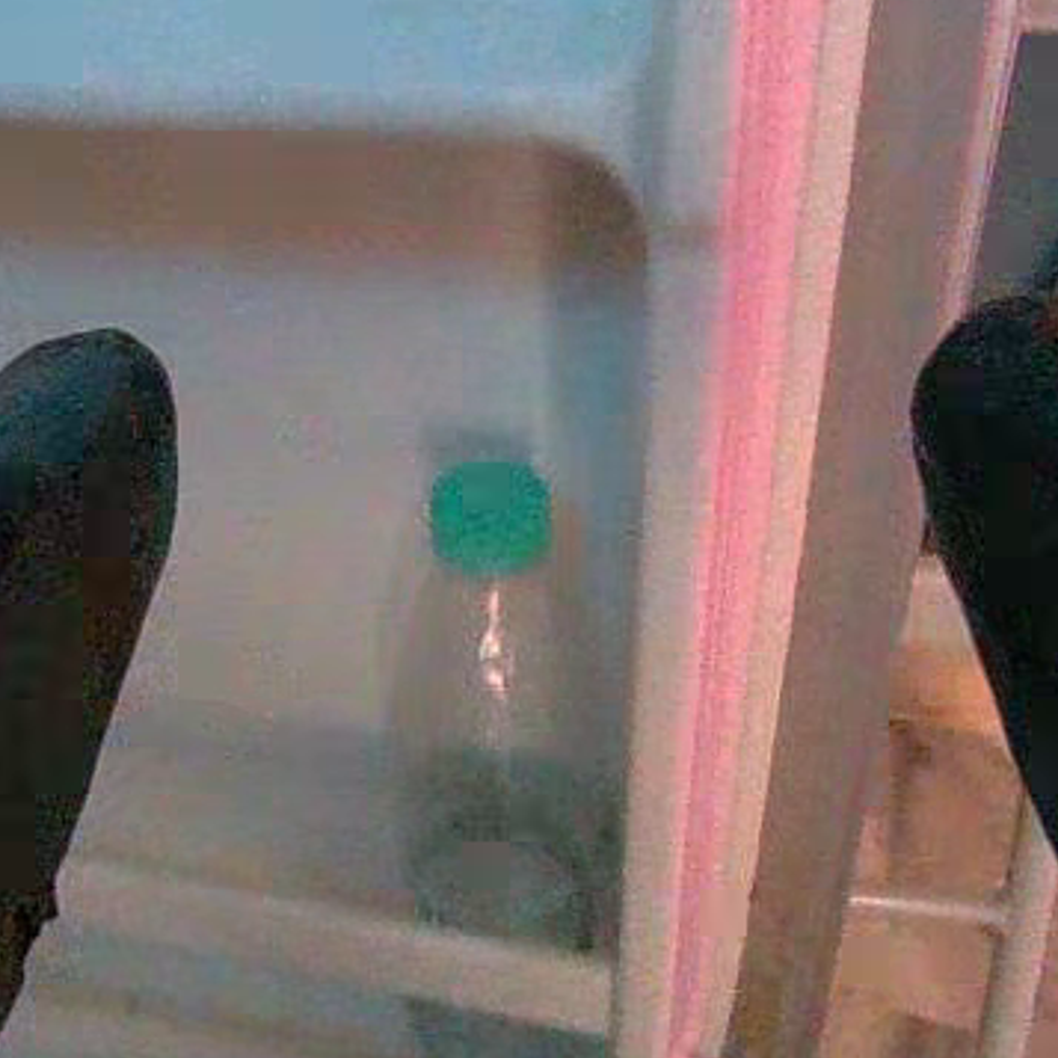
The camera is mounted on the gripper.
> What's the actual width across the green cap at column 493, row 529? Answer in centimeters.
3cm
> Which is nearer to us in this shot, the green cap at column 493, row 529 or the bottle at column 505, row 819?
the green cap
